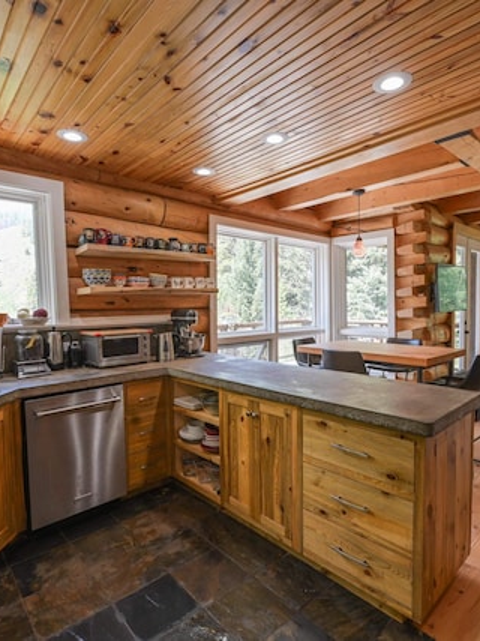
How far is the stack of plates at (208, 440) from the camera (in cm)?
249.8
